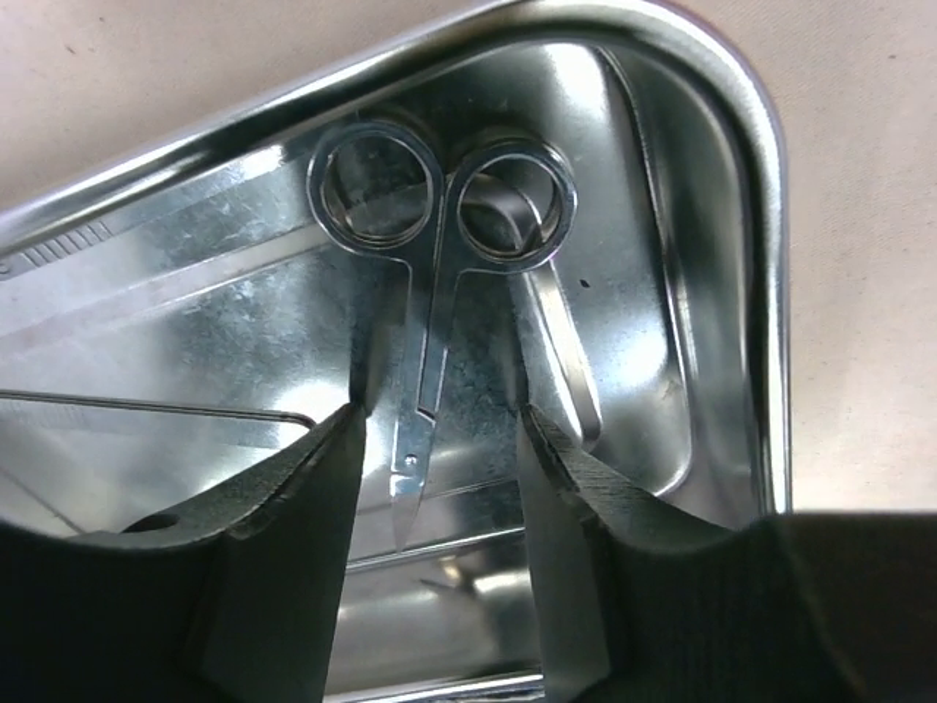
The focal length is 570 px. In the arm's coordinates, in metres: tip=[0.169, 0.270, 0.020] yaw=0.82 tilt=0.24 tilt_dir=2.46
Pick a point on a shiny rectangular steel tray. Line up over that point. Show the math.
Shiny rectangular steel tray: pixel (173, 281)
Going straight down, the gripper lands at: (440, 411)
Offset right in the image: about -0.060 m
Offset up in the image: about 0.039 m
Image right, in the arm's axes = (cos(yaw), sin(yaw)) = (cos(0.82), sin(0.82)) = (0.682, 0.731)
Image up, in the arm's axes = (-sin(yaw), cos(yaw)) = (-0.731, 0.682)
Move = offset right * image right + offset up * image up = -0.060 * (0.682, 0.731) + 0.039 * (-0.731, 0.682) = (-0.069, -0.017) m
New position = tip + move = (0.169, 0.270) + (-0.069, -0.017) = (0.100, 0.253) m
Length of the move = sqrt((-0.069)^2 + (-0.017)^2) = 0.071 m
Lined up before moving (within 0.02 m)? 0.071 >= 0.02, so no
